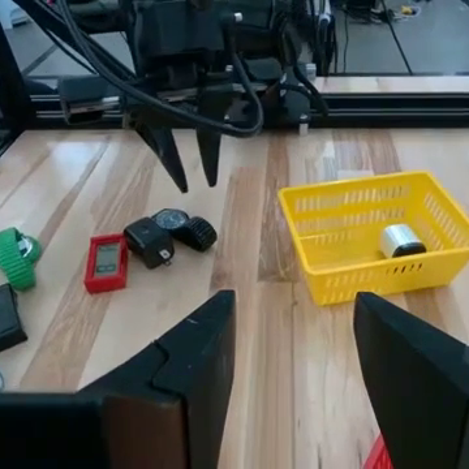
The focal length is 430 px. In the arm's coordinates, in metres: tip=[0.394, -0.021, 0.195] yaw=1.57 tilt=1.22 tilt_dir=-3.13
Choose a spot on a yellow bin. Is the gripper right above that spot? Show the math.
Yellow bin: at (340, 213)
Spot straight below the gripper: below the image
Error right in the image ~ 0.070 m
Error up in the image ~ 0.267 m
Image right, in the arm's axes = (cos(yaw), sin(yaw)) = (cos(1.57), sin(1.57)) = (0.001, 1.000)
Image up, in the arm's axes = (-sin(yaw), cos(yaw)) = (-1.000, 0.001)
Move = error right * image right + error up * image up = 0.070 * (0.001, 1.000) + 0.267 * (-1.000, 0.001) = (-0.267, 0.070) m
New position = tip + move = (0.394, -0.021) + (-0.267, 0.070) = (0.127, 0.049) m
Distance to move = sqrt((-0.267)**2 + 0.070**2) = 0.276 m
Lined up (within 0.02 m)? 0.276 >= 0.02, so no
